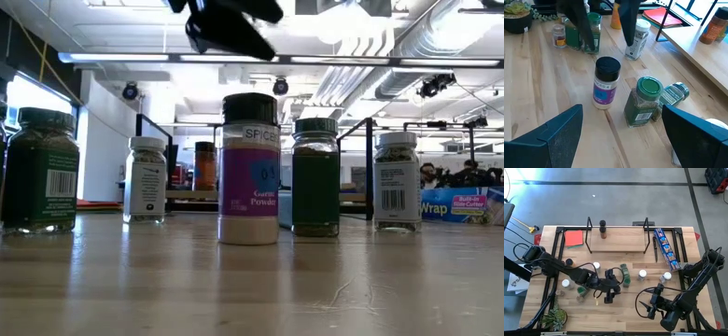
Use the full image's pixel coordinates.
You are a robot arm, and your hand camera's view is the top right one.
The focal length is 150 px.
Question: How far left or right should I steer the arm to line up with the jar located at 607,81?
Answer: left by 14 mm

Question: How far does the hand have to reach forward to get level with the jar located at 607,81?
A. 35 mm
B. 149 mm
C. 17 mm
D. 72 mm
Answer: B

